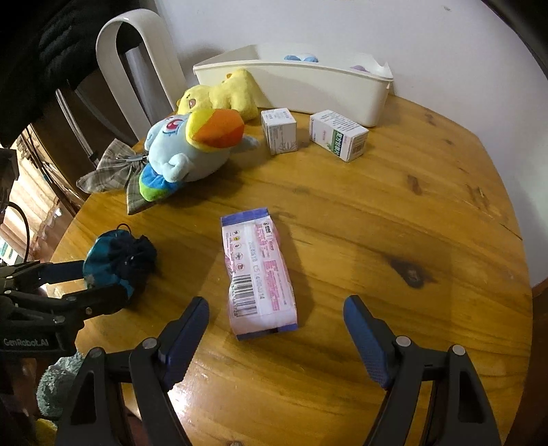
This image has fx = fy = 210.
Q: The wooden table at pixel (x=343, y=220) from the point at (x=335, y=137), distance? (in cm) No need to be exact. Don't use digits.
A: nine centimetres
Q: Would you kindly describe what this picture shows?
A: A pink and white packet with a barcode lies on a wooden table between black gripper fingers, with soft toys, small boxes and a white bin further back.
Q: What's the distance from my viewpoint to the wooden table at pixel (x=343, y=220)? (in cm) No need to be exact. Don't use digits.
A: seventeen centimetres
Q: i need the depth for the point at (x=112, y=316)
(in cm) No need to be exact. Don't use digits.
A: fourteen centimetres
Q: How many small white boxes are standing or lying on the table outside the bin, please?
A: Two small boxes.
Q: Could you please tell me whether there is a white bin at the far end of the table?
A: Yes, there is.
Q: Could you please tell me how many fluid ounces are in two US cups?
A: There are 16 US fluid ounces in two US cups.
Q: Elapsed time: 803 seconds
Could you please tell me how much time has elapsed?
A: 803 seconds
